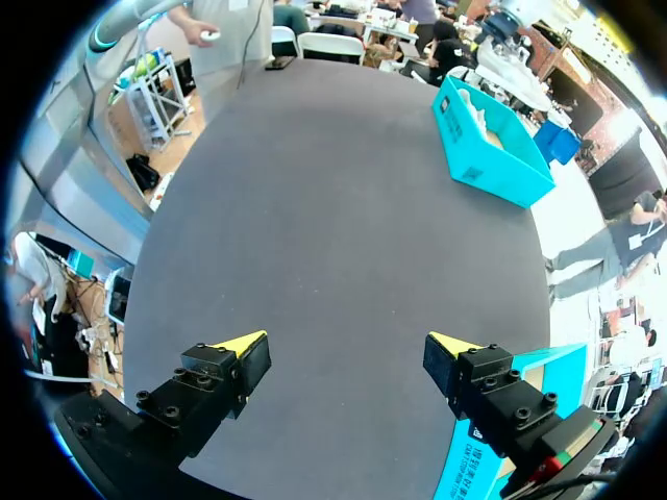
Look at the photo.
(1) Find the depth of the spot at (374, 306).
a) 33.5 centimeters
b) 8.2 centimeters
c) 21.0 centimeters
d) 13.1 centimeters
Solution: a) 33.5 centimeters
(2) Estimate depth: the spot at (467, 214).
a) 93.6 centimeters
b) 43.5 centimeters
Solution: b) 43.5 centimeters
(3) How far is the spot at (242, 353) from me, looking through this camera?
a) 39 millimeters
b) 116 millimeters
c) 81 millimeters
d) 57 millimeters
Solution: c) 81 millimeters
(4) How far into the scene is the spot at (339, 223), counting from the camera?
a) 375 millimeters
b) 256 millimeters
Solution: a) 375 millimeters
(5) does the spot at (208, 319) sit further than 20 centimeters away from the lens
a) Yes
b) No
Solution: a) Yes
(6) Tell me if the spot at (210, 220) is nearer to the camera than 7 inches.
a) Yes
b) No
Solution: b) No
